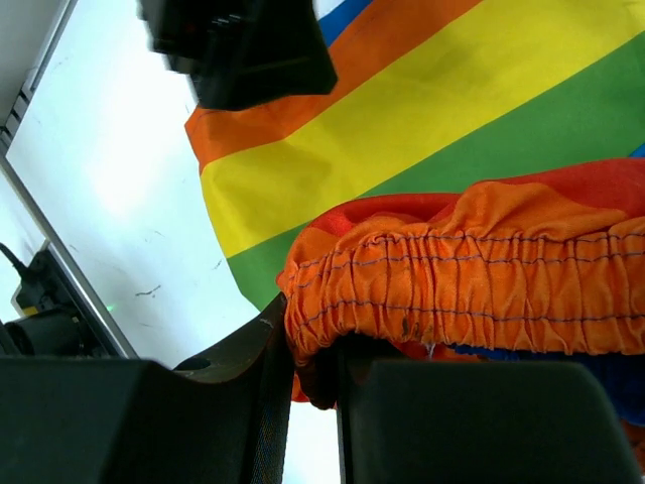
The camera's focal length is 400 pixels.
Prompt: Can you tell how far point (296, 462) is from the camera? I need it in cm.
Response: Point (296, 462) sits about 37.5 cm away.

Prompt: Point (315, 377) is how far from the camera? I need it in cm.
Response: Approximately 10.8 cm.

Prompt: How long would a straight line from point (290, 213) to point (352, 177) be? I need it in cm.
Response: Close to 5.4 cm.

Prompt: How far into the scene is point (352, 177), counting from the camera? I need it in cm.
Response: 30.1 cm from the camera.

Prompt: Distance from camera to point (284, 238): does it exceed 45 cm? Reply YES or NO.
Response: NO

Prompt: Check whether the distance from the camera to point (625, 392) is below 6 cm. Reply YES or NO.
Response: NO

